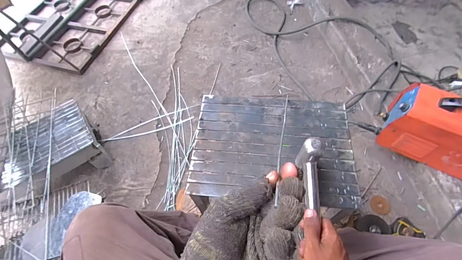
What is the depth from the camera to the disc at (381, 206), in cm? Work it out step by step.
Edges: (369, 205), (390, 205)
Real span across the view ≈ 7.2 cm
Apparent span = 390 - 369 = 21 px
Focal length ≈ 250 px
Depth = focal length · real span / apparent span = 250 · 7.2 / 21 = 85.7 cm
